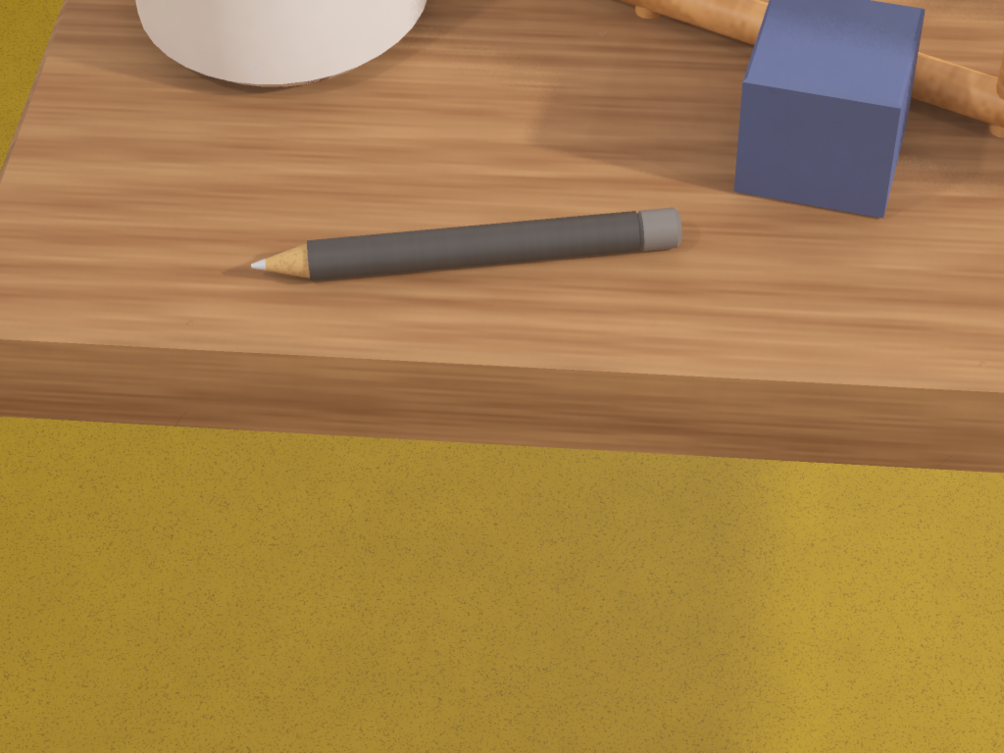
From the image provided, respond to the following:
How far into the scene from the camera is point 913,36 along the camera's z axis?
17.31 inches

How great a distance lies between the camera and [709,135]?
1.543ft

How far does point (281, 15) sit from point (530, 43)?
6.5cm

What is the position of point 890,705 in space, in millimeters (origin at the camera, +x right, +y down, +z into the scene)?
(252, 213, 1333)

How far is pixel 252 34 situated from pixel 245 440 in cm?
104.4

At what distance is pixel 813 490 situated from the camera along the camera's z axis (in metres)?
1.450

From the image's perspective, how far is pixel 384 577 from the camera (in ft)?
4.627

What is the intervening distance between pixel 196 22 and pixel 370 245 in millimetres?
74

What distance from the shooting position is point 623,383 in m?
0.429

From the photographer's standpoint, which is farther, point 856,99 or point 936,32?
point 936,32

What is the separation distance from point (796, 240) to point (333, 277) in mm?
101

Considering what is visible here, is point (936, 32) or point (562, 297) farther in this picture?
point (936, 32)

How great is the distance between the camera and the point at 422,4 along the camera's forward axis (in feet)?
1.612

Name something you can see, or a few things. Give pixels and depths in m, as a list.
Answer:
- block [828, 102]: 0.430 m

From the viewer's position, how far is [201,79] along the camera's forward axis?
488mm

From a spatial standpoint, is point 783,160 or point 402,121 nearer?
point 783,160

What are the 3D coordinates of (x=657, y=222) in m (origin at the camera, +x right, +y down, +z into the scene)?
(0.033, -0.033, 0.440)

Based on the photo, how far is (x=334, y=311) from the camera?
43.7 centimetres
